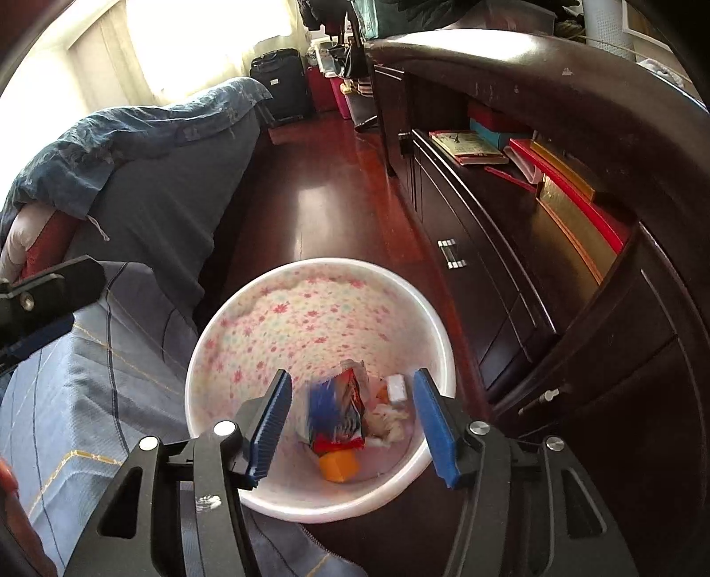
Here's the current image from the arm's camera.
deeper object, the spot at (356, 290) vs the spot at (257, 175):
the spot at (257, 175)
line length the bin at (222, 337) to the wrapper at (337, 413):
7.0 in
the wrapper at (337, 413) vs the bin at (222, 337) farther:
the wrapper
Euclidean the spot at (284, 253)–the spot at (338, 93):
61.7 in
